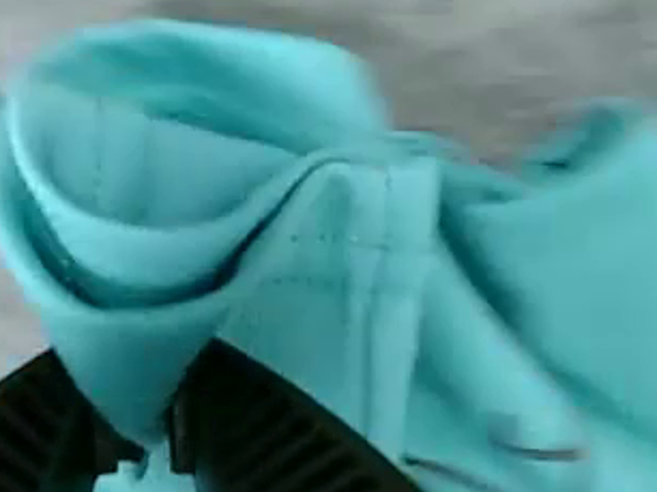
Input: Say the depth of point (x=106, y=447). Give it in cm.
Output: about 11.7 cm
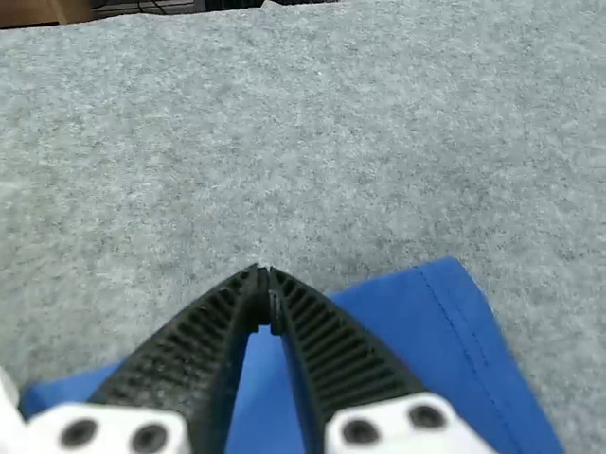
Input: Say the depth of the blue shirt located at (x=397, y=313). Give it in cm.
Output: about 17.6 cm
